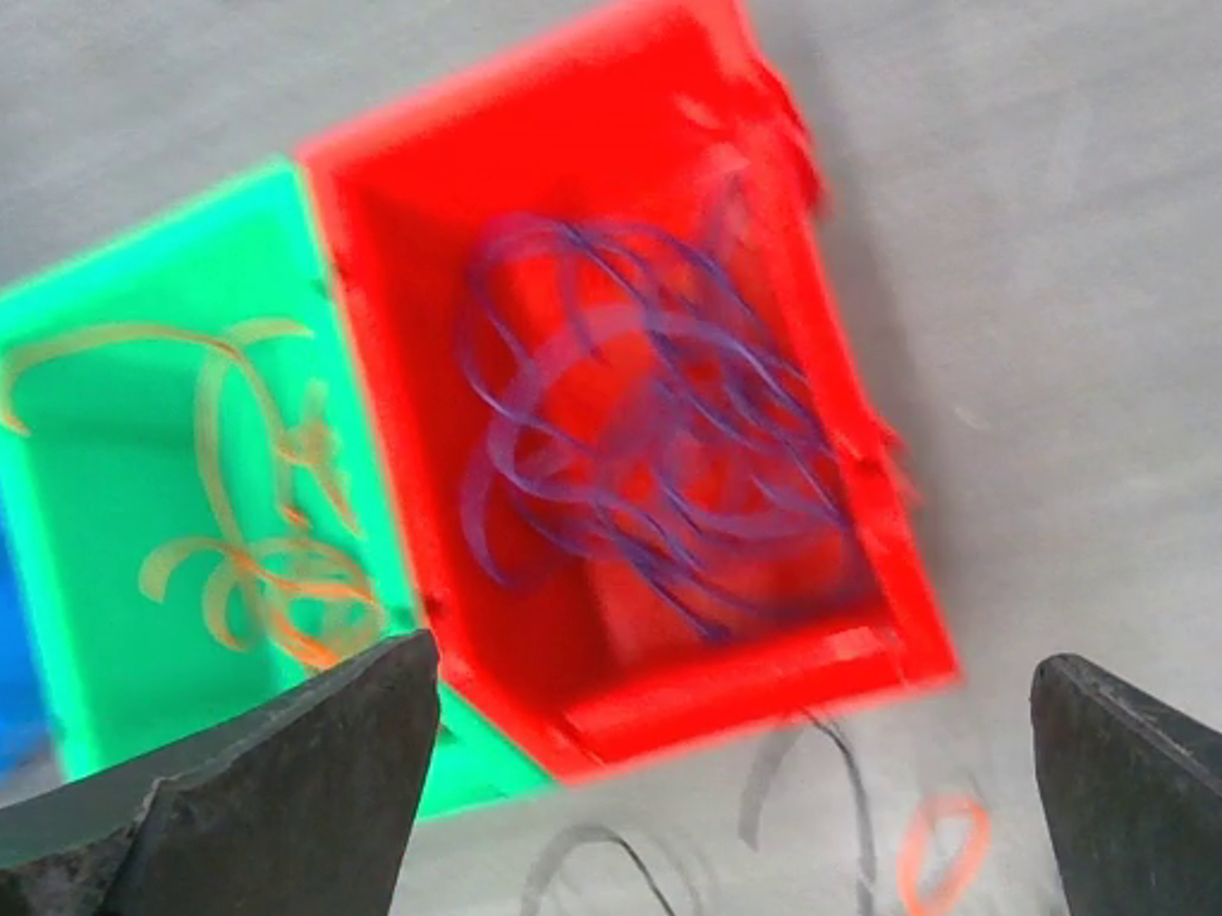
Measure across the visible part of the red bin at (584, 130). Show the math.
Physical size ≈ 18.0 cm
Edges: (528, 46), (716, 733)
Apparent size = √((716 - 528)² + (733 - 46)²) = 712 px
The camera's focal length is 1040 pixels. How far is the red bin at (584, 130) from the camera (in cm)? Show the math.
Distance = focal length · physical size / apparent size = 1040 · 18.0 / 712 = 26.3 cm
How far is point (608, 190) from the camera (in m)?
0.312
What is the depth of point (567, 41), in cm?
24.6
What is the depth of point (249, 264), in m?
0.293
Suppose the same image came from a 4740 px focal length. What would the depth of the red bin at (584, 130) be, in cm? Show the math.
Distance = focal length · physical size / apparent size = 4740 · 18.0 / 712 = 119.8 cm
